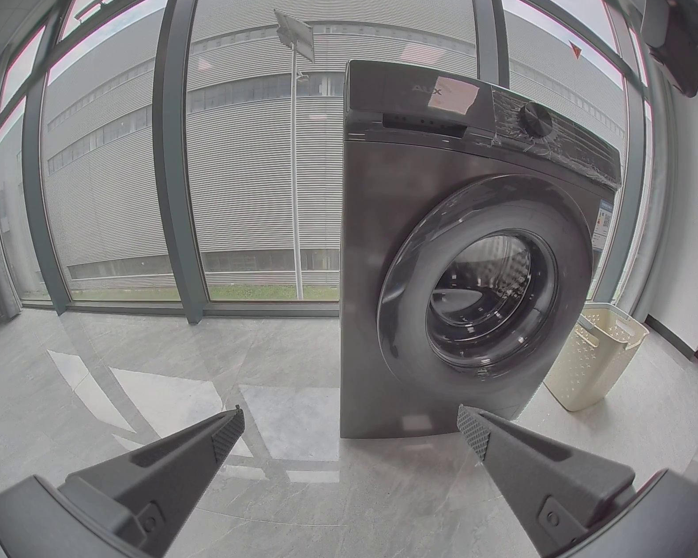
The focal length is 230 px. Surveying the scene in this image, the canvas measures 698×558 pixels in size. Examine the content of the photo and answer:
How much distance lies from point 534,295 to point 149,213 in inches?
63.76

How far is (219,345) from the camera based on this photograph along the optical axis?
92.9 cm

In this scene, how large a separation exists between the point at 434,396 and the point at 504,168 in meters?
0.496

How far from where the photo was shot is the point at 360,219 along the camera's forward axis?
1.076 ft

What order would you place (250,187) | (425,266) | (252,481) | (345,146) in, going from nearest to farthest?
(345,146) < (425,266) < (252,481) < (250,187)

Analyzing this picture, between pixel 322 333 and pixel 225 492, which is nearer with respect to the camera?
pixel 225 492

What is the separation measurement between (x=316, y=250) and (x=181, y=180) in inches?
29.46

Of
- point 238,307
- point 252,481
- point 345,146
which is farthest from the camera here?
point 238,307

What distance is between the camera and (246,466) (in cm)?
46.3

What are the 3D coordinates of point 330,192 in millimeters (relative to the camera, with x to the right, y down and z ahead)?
(-82, -395, 1016)

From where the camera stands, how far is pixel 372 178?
11.96 inches

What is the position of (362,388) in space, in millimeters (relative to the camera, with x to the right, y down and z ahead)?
(30, 237, 465)

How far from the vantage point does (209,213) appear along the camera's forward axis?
1010mm

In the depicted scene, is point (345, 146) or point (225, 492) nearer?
point (345, 146)

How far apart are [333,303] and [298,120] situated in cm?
90.3

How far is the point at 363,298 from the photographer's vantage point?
37.7 cm

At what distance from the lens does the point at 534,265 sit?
0.396 metres

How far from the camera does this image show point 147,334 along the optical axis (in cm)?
94.5

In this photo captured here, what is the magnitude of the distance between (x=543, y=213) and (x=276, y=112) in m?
1.042

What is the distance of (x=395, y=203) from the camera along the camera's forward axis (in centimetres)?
31.9

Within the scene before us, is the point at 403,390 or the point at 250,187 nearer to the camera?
the point at 403,390

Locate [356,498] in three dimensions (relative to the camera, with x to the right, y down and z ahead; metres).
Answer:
(0.020, 0.532, 0.411)

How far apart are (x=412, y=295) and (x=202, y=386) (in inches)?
32.00
